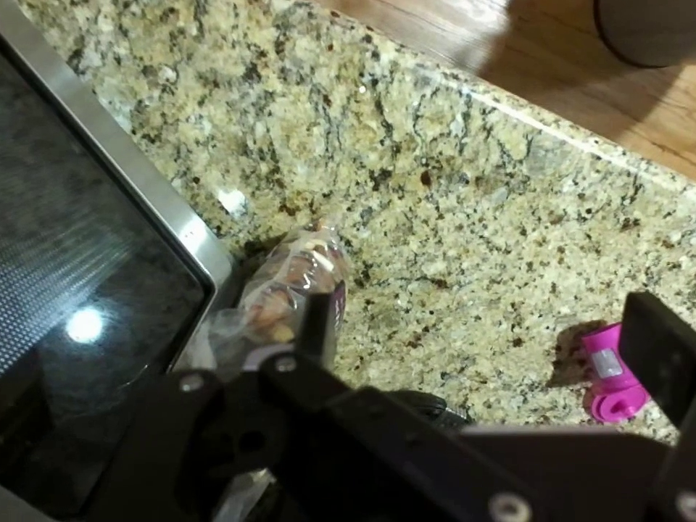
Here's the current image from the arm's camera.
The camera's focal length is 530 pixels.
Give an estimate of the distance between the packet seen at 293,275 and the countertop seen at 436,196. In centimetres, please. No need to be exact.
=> 14 centimetres
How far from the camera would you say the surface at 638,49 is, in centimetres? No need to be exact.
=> 109 centimetres
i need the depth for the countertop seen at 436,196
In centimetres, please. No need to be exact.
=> 38 centimetres
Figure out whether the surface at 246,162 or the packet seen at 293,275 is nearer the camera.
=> the packet seen at 293,275
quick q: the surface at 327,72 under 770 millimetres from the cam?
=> yes
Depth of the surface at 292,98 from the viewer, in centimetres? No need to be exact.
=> 36 centimetres
